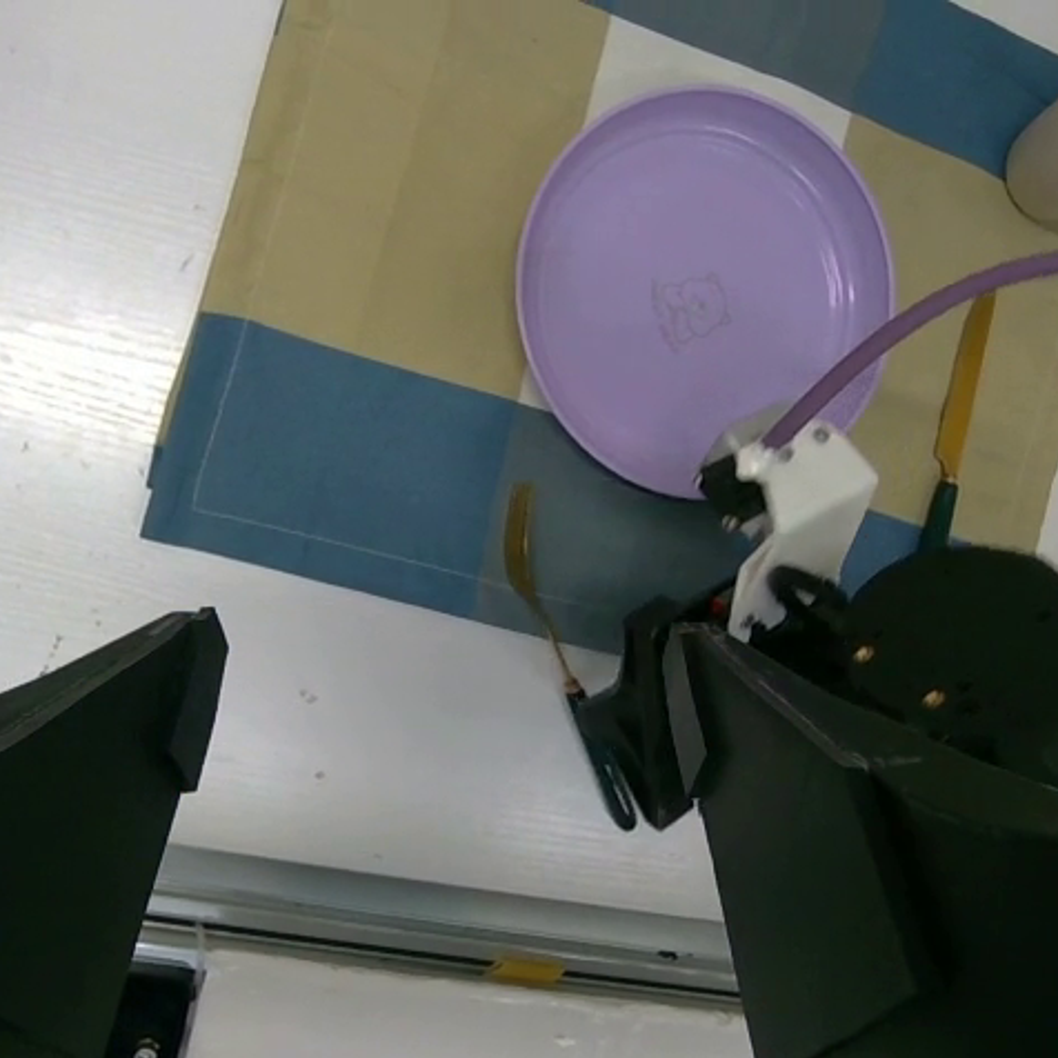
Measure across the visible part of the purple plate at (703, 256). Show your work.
True span ≈ 19.3 cm
Opposite edges: (547, 399), (825, 141)
Span in the image = √((825 − 547)² + (399 − 141)²) = 379 px
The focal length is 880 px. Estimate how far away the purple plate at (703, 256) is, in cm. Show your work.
Distance = focal length × true span ÷ span in the image = 880 × 19.3 ÷ 379 = 44.8 cm
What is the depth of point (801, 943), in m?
0.096
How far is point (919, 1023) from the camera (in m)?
0.073
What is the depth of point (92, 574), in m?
0.403
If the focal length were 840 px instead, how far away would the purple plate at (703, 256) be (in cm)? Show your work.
Distance = focal length × true span ÷ span in the image = 840 × 19.3 ÷ 379 = 42.8 cm
